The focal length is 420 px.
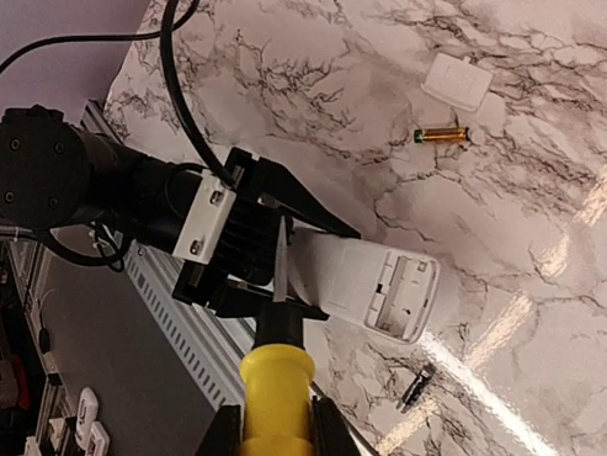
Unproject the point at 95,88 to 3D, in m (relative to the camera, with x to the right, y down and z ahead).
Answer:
(-0.369, -0.248, 0.665)

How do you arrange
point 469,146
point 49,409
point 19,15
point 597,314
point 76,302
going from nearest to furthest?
point 597,314, point 469,146, point 19,15, point 76,302, point 49,409

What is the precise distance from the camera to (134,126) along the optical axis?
569 millimetres

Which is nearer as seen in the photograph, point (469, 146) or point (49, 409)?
point (469, 146)

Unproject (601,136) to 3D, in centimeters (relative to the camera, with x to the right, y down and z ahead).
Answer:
(20.0, -5.7, 23.1)

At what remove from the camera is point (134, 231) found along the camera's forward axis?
25.8 centimetres

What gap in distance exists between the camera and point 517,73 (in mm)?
266

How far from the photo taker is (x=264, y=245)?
0.592 feet

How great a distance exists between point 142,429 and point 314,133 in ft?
1.545

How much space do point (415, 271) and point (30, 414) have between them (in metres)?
2.642

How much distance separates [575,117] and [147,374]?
55.3 cm

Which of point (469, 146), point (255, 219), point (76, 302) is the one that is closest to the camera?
point (255, 219)

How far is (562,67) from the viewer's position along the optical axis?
0.246 m

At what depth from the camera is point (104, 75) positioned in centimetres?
65.6

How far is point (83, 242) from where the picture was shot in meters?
0.655

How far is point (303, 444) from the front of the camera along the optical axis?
0.079 m

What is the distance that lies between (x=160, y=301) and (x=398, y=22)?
0.412 m

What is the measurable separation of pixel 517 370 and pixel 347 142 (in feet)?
0.738

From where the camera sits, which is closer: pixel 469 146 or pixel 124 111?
pixel 469 146

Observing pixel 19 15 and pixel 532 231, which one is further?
pixel 19 15

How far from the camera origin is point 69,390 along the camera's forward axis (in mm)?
698

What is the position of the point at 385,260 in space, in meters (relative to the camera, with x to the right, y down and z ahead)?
(0.051, 0.020, 0.259)

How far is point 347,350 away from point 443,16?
0.929ft
